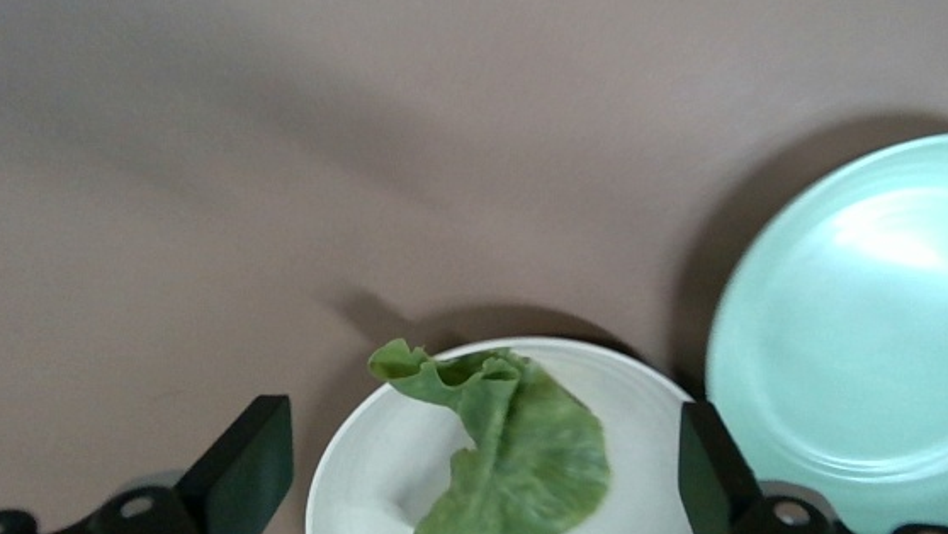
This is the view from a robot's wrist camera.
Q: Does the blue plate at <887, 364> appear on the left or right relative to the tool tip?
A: From what I can see, right.
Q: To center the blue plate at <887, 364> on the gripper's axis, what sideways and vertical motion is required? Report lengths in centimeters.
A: It's 18.1 cm right and 3.6 cm down.
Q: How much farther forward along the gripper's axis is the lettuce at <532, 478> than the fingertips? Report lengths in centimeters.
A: 14.1 cm in the pointing direction.
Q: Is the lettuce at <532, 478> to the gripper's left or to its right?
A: For the lettuce at <532, 478>, it's right.
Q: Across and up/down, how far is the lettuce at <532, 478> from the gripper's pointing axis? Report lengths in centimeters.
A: Move 1.2 cm right and 9.1 cm down.
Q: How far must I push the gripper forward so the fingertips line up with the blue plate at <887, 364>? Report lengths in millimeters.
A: Still 145 mm.
